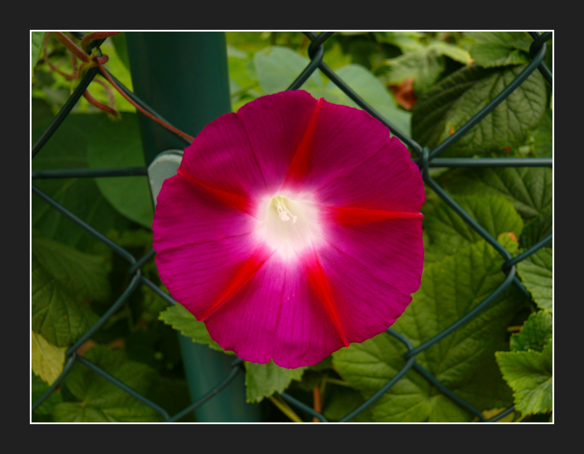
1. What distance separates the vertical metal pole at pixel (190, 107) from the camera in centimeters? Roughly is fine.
About 17 centimeters.
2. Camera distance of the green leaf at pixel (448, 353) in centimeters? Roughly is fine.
About 22 centimeters.
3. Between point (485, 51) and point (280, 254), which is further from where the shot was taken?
Point (485, 51).
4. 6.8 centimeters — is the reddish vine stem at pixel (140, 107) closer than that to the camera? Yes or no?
No.
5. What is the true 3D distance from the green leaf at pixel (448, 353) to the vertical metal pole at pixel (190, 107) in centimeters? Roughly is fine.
About 13 centimeters.
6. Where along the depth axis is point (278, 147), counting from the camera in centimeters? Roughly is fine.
About 15 centimeters.
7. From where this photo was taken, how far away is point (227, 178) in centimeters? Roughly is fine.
About 15 centimeters.
